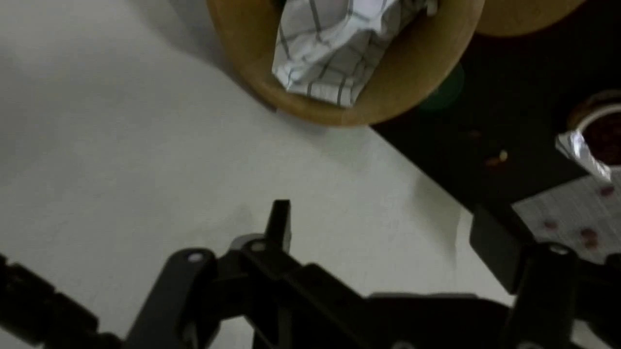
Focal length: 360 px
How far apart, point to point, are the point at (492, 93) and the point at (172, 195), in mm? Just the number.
430
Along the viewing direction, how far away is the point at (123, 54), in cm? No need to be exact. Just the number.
45
